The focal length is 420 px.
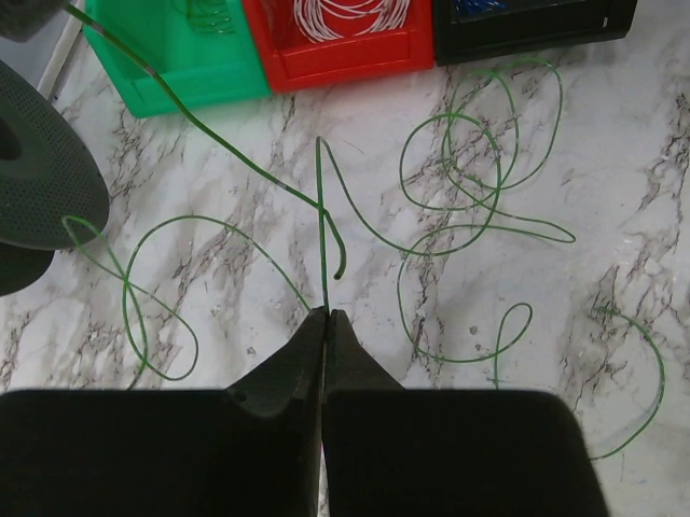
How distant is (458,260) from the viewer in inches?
11.84

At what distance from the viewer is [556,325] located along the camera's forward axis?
0.924 ft

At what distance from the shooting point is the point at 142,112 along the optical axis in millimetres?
340

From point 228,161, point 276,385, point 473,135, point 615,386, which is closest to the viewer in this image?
point 276,385

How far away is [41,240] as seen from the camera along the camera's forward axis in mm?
270

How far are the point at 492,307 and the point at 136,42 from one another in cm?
34.4

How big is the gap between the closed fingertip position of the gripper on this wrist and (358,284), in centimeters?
16.7

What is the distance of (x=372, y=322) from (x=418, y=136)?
0.471 feet

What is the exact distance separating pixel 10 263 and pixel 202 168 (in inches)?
6.23

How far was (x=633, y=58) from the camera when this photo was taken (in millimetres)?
290

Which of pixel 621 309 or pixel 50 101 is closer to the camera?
pixel 621 309

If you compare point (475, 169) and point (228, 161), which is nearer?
point (475, 169)

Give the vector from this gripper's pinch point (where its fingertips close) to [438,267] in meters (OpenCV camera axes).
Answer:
(0.071, -0.016, 0.154)

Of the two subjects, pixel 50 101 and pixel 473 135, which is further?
pixel 50 101

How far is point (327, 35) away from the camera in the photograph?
1.087 feet

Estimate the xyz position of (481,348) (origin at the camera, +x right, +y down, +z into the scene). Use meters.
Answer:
(0.092, 0.058, 0.291)

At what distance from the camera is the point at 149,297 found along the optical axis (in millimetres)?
354

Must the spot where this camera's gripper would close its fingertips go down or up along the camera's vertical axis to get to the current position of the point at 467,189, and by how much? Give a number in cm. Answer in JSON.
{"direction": "up", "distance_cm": 7.3}

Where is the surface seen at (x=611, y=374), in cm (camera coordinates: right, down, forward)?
(17.0, 7.2, 27.1)

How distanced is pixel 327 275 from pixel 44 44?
1.213ft

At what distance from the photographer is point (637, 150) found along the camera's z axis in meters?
0.282

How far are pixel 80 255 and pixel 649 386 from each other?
1.486 ft

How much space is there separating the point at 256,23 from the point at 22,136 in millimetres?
196

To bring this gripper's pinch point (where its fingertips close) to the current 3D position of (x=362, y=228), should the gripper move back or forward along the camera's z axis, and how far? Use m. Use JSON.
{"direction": "forward", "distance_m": 0.170}

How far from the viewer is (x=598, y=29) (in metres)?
0.266

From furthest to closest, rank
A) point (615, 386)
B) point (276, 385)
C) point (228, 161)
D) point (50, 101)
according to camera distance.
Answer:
point (50, 101) > point (228, 161) > point (615, 386) > point (276, 385)

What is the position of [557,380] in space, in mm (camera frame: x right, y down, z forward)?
(139, 77, 278)
